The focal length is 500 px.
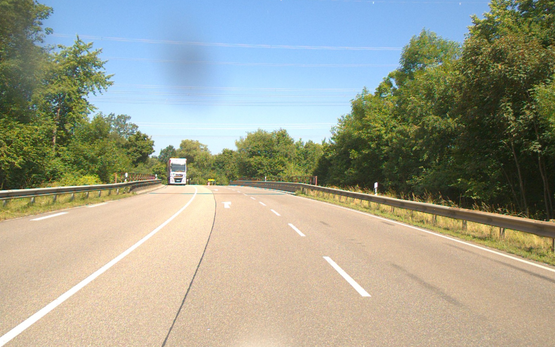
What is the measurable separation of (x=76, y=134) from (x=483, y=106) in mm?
32825

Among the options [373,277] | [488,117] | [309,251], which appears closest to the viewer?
[373,277]

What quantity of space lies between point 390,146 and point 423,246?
798 inches

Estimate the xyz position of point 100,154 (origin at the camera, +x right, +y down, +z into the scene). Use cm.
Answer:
(-1364, -143, 3827)

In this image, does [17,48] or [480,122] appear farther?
[17,48]

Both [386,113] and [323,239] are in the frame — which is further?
[386,113]

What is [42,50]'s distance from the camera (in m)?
29.5

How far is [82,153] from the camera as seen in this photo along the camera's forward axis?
3860 centimetres

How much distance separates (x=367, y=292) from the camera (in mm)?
6390

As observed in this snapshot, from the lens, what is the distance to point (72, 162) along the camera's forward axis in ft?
143

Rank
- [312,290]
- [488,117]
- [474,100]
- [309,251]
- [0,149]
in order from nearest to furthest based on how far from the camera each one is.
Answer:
[312,290] < [309,251] < [488,117] < [474,100] < [0,149]

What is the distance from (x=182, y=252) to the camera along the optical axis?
30.6 ft

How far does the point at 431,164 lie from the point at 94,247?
1960 cm

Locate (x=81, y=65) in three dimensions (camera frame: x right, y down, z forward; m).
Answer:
(-16.84, -8.81, 42.61)

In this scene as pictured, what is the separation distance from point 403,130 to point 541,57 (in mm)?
12794

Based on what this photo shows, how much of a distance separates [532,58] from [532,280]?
42.4 ft

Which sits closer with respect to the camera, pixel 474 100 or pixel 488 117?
pixel 488 117

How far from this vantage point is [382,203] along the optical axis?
2169cm

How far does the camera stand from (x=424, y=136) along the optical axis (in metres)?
25.6

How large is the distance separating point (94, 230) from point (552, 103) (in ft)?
43.8

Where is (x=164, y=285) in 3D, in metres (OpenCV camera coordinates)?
(-1.54, 1.45, 6.79)

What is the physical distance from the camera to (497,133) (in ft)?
64.4

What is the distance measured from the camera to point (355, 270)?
7.93 meters
